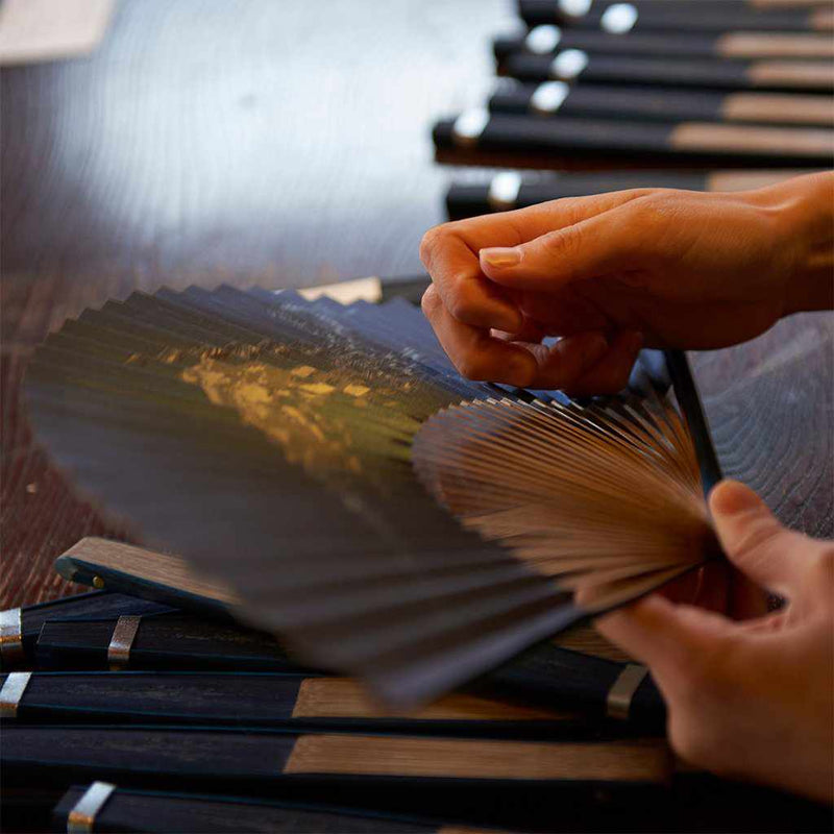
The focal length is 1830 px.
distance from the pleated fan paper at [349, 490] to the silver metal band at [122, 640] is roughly 93 millimeters
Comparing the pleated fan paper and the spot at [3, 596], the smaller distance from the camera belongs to the pleated fan paper.
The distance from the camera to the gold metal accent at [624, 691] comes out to 495 millimeters.
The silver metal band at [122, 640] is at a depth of 540 millimeters.
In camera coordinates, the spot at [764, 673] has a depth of 458 millimeters.
